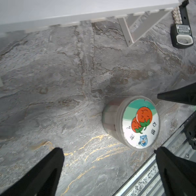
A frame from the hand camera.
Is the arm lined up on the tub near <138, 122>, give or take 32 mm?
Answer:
Nope
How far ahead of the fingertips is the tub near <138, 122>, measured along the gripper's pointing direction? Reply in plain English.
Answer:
To be level with the tub near <138, 122>, the gripper must still advance 77 mm.
